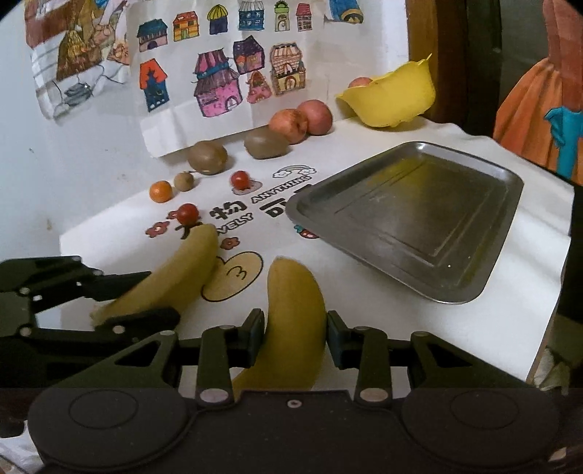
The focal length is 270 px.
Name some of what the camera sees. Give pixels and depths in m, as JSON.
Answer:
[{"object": "empty steel tray", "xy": [412, 219], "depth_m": 0.259}]

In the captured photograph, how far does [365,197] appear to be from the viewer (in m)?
0.30

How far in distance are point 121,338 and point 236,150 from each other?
38.4 cm

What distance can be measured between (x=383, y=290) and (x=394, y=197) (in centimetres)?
14.0

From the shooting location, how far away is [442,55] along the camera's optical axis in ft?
1.47

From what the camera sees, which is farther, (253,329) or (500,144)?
(500,144)

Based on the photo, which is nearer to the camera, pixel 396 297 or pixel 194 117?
pixel 396 297

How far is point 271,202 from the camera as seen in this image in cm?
30.7

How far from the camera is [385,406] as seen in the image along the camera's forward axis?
5.2 centimetres

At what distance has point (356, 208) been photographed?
28.3cm

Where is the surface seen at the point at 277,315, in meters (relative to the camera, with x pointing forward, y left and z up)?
(0.124, 0.008, -0.030)

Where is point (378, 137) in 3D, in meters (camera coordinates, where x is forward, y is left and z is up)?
(0.451, -0.154, 0.207)

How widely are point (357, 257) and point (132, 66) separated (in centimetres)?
39.2

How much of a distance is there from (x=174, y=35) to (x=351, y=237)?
380 millimetres

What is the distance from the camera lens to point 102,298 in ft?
0.53

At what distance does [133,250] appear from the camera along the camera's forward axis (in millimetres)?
269

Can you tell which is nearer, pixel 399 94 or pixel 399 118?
pixel 399 94

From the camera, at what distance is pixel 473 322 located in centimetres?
16.3
